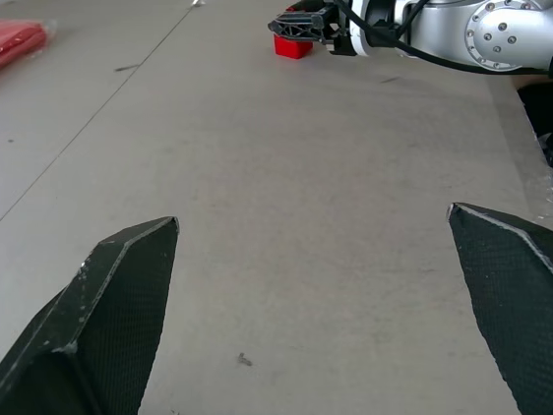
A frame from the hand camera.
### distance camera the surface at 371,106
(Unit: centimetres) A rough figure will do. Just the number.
34

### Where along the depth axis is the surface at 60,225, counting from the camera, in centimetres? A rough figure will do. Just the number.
27

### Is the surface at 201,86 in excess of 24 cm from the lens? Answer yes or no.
yes

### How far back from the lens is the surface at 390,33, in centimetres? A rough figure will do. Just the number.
32

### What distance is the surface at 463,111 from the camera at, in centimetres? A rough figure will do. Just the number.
32

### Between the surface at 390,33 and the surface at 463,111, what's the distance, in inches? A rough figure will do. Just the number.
4

